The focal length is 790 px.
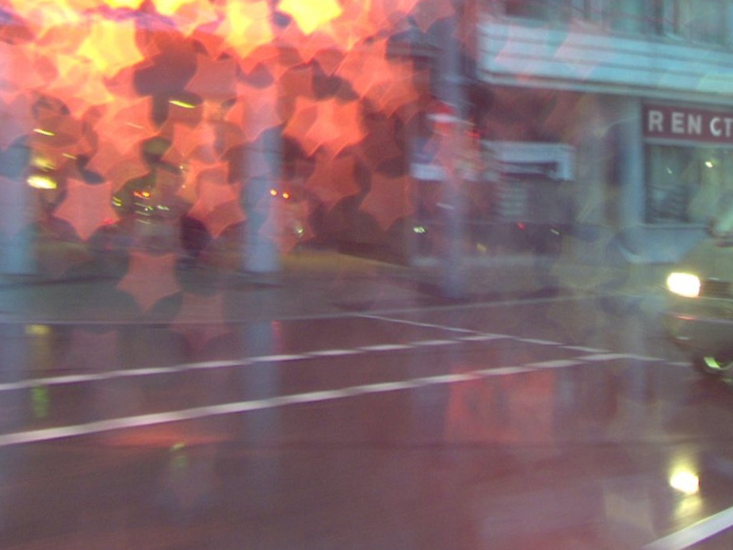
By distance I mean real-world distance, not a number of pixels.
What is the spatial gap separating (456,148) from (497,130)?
19.9ft

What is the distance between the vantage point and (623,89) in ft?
63.7

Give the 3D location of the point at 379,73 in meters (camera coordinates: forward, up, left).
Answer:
(18.29, 4.60, -0.29)

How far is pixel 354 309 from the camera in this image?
43.2 feet

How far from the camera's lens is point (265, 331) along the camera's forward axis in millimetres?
17542

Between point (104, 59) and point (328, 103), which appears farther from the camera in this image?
point (328, 103)

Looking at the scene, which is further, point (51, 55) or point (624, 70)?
point (624, 70)

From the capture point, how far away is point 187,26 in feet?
55.0

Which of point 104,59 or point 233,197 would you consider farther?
point 233,197

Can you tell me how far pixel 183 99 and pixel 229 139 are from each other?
416 centimetres

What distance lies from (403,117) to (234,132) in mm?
5353

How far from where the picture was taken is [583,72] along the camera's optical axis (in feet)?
61.3

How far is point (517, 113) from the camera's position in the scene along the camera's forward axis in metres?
20.6

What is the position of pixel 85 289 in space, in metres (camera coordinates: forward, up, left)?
(14.53, -0.26, 5.21)

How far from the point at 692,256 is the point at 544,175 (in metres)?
14.0

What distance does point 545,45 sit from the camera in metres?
18.1

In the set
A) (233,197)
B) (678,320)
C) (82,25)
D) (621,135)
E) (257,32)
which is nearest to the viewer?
(678,320)

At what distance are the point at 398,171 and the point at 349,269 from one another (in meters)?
3.29

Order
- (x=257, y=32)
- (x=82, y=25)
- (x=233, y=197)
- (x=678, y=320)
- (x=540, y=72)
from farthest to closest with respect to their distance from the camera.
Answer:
(x=233, y=197), (x=540, y=72), (x=257, y=32), (x=82, y=25), (x=678, y=320)

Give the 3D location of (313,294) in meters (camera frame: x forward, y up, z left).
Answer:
(14.47, -0.32, 0.99)

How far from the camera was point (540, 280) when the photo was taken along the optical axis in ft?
56.0

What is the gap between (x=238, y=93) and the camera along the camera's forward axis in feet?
57.6

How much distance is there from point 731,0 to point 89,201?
18974 millimetres
